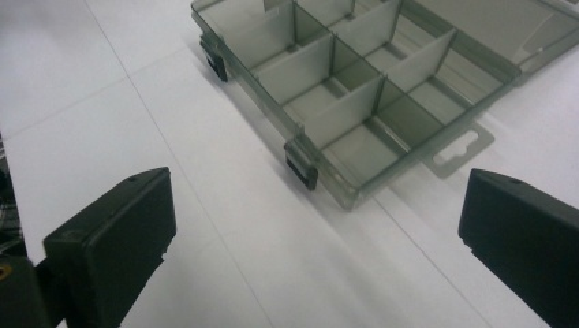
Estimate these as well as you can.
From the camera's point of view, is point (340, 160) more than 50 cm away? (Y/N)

N

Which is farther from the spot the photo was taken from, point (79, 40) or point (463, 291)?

Point (79, 40)

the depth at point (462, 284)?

About 16.2 cm

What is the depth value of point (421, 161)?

About 19.2 cm

